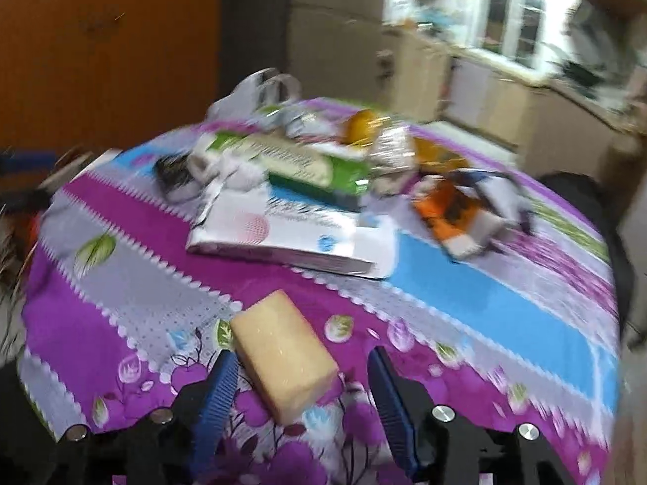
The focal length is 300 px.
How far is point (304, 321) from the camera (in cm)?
13.6
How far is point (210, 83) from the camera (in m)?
0.87
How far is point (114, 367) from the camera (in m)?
0.13
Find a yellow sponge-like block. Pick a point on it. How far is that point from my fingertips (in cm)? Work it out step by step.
Where the fingertips would meet: at (306, 367), depth: about 12.9 cm
Yellow sponge-like block: at (280, 352), depth: about 12.3 cm
Forward = object depth - fingertip depth = 12.3 - 12.9 = -0.6 cm
Right of the fingertips: about -1.1 cm
Down from the fingertips: about -0.8 cm
Straight-line distance = sqrt(forward^2 + right^2 + down^2) = sqrt((-0.6)^2 + (-1.1)^2 + (-0.8)^2) = 1.5 cm
